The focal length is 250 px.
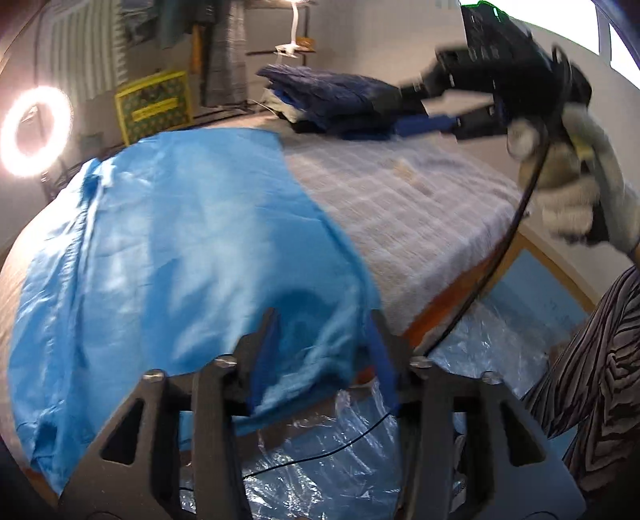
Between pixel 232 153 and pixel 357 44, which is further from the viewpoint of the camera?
pixel 357 44

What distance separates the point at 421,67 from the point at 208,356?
1350mm

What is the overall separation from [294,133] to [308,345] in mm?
453

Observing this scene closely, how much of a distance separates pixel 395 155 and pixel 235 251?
0.35 metres

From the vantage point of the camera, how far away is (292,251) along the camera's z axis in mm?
190

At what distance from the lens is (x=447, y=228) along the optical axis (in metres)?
0.27

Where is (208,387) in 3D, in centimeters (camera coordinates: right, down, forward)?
(-3.4, 4.0, 6.2)

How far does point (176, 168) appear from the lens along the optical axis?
32.3 centimetres

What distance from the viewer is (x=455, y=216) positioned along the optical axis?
28.4 cm

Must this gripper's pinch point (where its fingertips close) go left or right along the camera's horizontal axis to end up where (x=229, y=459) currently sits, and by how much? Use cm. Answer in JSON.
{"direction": "left", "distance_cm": 2.1}

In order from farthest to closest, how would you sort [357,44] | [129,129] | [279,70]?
[357,44]
[129,129]
[279,70]

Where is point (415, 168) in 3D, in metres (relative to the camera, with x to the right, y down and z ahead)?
(0.163, -0.149, 0.381)

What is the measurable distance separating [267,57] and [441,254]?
4.106 ft

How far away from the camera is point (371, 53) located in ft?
3.38

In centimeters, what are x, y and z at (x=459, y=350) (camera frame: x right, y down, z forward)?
(31.3, 21.2, 46.0)

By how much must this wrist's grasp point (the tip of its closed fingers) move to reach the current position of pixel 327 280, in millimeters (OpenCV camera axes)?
(6, -17, 51)

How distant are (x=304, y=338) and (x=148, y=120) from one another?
1080 mm

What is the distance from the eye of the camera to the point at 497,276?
0.64 meters

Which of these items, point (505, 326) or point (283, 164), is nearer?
point (283, 164)

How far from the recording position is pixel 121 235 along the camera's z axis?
0.715ft

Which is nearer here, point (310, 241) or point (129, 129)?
point (310, 241)

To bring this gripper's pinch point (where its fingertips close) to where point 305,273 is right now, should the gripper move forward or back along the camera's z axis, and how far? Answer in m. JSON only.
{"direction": "forward", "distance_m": 0.048}

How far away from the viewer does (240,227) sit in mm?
216

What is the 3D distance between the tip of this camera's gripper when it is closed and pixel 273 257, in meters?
0.07

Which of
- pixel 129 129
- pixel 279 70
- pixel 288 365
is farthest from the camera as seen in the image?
pixel 129 129

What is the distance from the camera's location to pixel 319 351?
15.1 centimetres

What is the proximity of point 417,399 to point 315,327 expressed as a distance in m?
0.11
